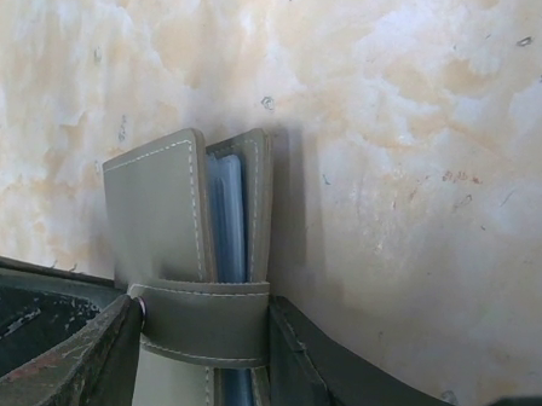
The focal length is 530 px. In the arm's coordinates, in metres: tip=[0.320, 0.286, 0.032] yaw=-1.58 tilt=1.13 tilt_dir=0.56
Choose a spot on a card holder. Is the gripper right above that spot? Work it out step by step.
Card holder: at (205, 330)
Going straight down, the gripper lands at: (204, 306)
Gap right in the image ≈ 0.012 m
Gap up in the image ≈ -0.004 m
Image right, in the arm's axes = (cos(yaw), sin(yaw)) = (cos(-1.58), sin(-1.58)) = (-0.009, -1.000)
Image up, in the arm's axes = (-sin(yaw), cos(yaw)) = (1.000, -0.009)
Move = gap right * image right + gap up * image up = 0.012 * (-0.009, -1.000) + (-0.004) * (1.000, -0.009) = (-0.004, -0.012) m
Target = tip + move = (0.320, 0.286) + (-0.004, -0.012) = (0.316, 0.274) m
Length of the move = sqrt((-0.004)^2 + (-0.012)^2) = 0.013 m
Lined up (within 0.02 m)? 0.013 < 0.02, so yes
